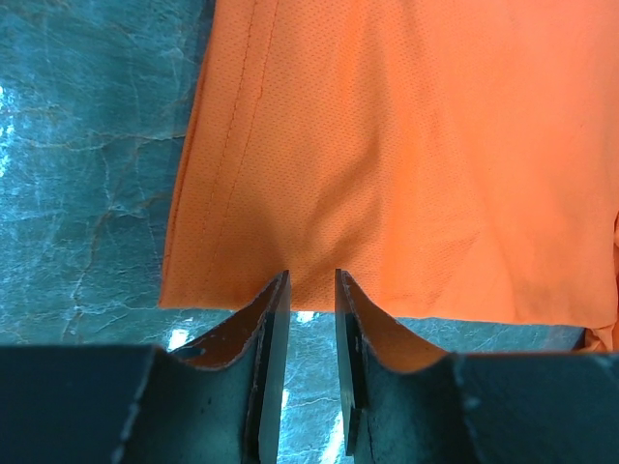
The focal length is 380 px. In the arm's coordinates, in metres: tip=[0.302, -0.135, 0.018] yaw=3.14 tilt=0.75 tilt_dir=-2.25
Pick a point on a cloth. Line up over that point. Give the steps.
Cloth: at (422, 147)
Where the gripper would land: (301, 274)
Offset right in the picture ≈ 0.061 m
Offset up in the picture ≈ 0.048 m
Picture right, in the arm's axes = (cos(yaw), sin(yaw)) = (cos(3.14), sin(3.14)) = (-1.000, 0.002)
Picture up, in the arm's axes = (-sin(yaw), cos(yaw)) = (-0.002, -1.000)
Move = offset right · picture right + offset up · picture up = 0.061 · (-1.000, 0.002) + 0.048 · (-0.002, -1.000) = (-0.061, -0.048) m
Goal = tip + move = (0.302, -0.135) + (-0.061, -0.048) = (0.241, -0.183) m
Length of the move = √((-0.061)² + (-0.048)²) = 0.078 m
Lined up to begin with (within 0.02 m)? 0.078 ≥ 0.02, so no
